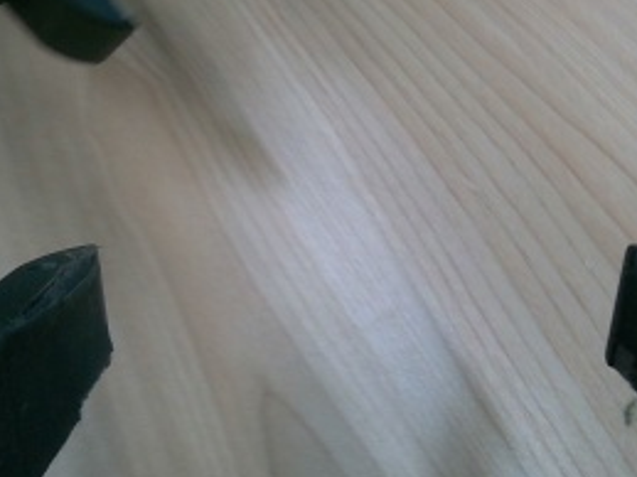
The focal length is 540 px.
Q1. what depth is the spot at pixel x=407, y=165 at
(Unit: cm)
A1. I'd say 16.3 centimetres.

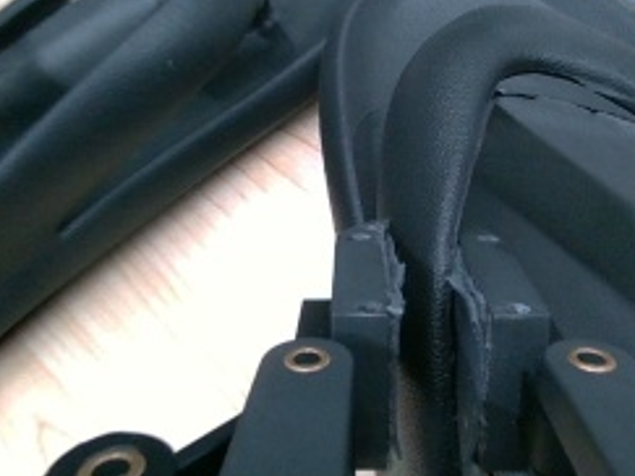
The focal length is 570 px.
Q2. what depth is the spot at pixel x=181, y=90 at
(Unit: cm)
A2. I'd say 17.7 centimetres.

